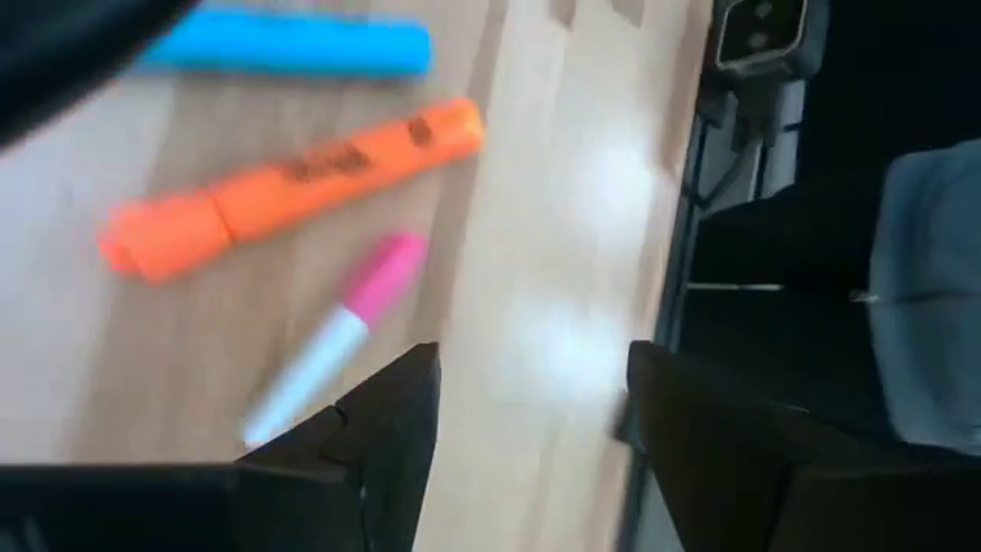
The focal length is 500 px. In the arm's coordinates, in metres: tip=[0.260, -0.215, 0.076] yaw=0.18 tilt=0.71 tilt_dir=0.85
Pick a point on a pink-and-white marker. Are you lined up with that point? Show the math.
Pink-and-white marker: pixel (330, 341)
Spot straight below the gripper: (373, 343)
Error right in the picture ≈ -0.020 m
Error up in the picture ≈ 0.002 m
Picture right, in the arm's axes = (cos(yaw), sin(yaw)) = (cos(0.18), sin(0.18)) = (0.984, 0.179)
Picture up, in the arm's axes = (-sin(yaw), cos(yaw)) = (-0.179, 0.984)
Move = error right × picture right + error up × picture up = -0.020 × (0.984, 0.179) + 0.002 × (-0.179, 0.984) = (-0.020, -0.002) m
Target = tip + move = (0.260, -0.215) + (-0.020, -0.002) = (0.240, -0.217) m
Length of the move = √((-0.020)² + (-0.002)²) = 0.02010 m
Lined up (within 0.02 m)? 0.02010 ≥ 0.02, so no
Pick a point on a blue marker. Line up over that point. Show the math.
Blue marker: pixel (284, 48)
Spot straight below the gripper: (373, 343)
Error right in the picture ≈ -0.042 m
Error up in the picture ≈ 0.092 m
Picture right, in the arm's axes = (cos(yaw), sin(yaw)) = (cos(0.18), sin(0.18)) = (0.984, 0.179)
Picture up, in the arm's axes = (-sin(yaw), cos(yaw)) = (-0.179, 0.984)
Move = error right × picture right + error up × picture up = -0.042 × (0.984, 0.179) + 0.092 × (-0.179, 0.984) = (-0.058, 0.083) m
Target = tip + move = (0.260, -0.215) + (-0.058, 0.083) = (0.202, -0.132) m
Length of the move = √((-0.058)² + 0.083²) = 0.101 m
Lined up to begin with (within 0.02 m)? 0.101 ≥ 0.02, so no
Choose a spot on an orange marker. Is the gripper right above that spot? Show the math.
Orange marker: pixel (293, 184)
Spot straight below the gripper: (373, 343)
Error right in the picture ≈ -0.036 m
Error up in the picture ≈ 0.054 m
Picture right, in the arm's axes = (cos(yaw), sin(yaw)) = (cos(0.18), sin(0.18)) = (0.984, 0.179)
Picture up, in the arm's axes = (-sin(yaw), cos(yaw)) = (-0.179, 0.984)
Move = error right × picture right + error up × picture up = -0.036 × (0.984, 0.179) + 0.054 × (-0.179, 0.984) = (-0.045, 0.047) m
Target = tip + move = (0.260, -0.215) + (-0.045, 0.047) = (0.215, -0.168) m
Length of the move = √((-0.045)² + 0.047²) = 0.065 m
Lined up (within 0.02 m)? 0.065 ≥ 0.02, so no
